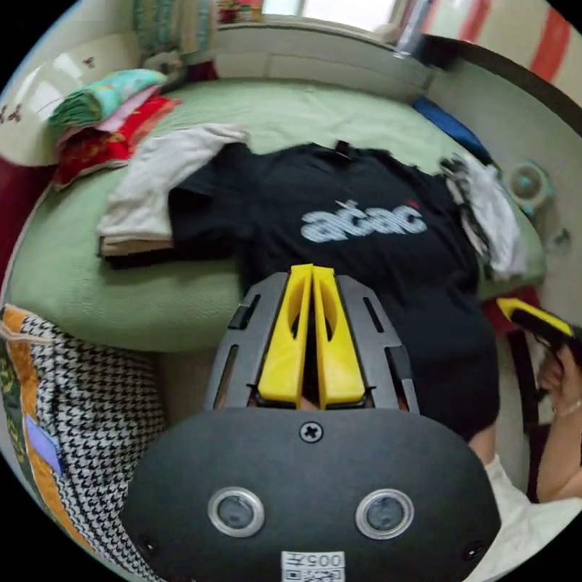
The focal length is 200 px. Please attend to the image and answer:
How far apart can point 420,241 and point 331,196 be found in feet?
0.78

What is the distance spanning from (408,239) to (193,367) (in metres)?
0.84

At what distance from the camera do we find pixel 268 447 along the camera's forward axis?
0.156 feet

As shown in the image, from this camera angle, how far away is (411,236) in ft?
1.32

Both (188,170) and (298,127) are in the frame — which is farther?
(298,127)

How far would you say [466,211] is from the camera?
415 mm

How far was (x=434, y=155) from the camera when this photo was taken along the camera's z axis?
0.62 metres

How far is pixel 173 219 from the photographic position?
31.5cm

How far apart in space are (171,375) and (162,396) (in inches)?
3.90

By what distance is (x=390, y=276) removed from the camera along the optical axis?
365mm

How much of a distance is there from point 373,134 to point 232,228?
0.72m

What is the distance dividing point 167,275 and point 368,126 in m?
0.94

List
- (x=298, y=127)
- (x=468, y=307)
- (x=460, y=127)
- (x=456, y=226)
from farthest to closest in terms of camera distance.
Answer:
(x=460, y=127) > (x=298, y=127) > (x=456, y=226) > (x=468, y=307)

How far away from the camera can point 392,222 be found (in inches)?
16.52

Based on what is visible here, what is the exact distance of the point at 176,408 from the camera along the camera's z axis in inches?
25.76

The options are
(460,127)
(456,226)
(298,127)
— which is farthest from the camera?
(460,127)

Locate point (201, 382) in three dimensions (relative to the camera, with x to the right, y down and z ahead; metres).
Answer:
(-0.351, 0.350, 0.705)

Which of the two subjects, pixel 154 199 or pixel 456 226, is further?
pixel 456 226

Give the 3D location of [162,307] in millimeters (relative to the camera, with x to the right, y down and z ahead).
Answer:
(-237, 32, 333)

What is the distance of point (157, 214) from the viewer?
0.32 metres

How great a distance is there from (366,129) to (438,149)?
1.299ft

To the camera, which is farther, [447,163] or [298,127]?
[298,127]

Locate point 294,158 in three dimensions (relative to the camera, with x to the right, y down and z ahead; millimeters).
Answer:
(1, -361, 484)
